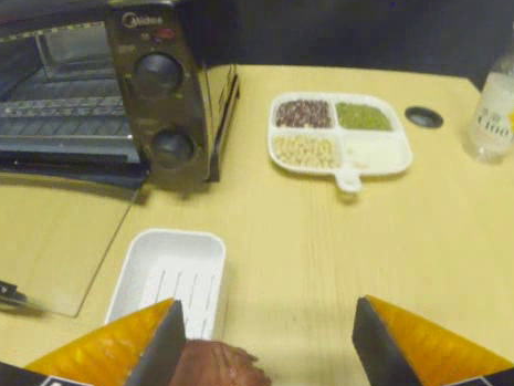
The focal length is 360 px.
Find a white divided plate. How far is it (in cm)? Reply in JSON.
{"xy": [381, 152], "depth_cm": 37.1}
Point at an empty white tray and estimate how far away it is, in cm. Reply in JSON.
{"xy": [169, 278], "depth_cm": 25.3}
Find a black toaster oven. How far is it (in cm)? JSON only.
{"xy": [87, 95], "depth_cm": 40.6}
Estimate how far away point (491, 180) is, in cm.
35.2
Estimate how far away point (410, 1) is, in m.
0.553
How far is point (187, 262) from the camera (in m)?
0.260
